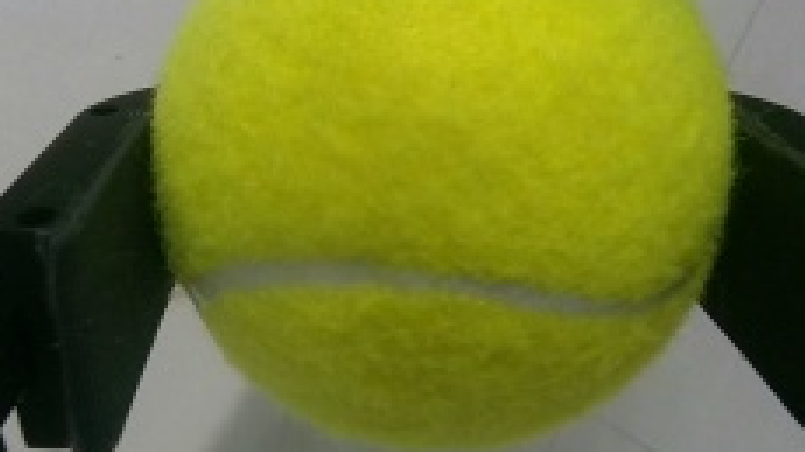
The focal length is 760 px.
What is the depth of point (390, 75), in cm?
7.2
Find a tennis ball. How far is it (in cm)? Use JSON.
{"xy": [446, 103], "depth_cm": 7.2}
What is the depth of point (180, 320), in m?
0.163
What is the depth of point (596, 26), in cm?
7.6
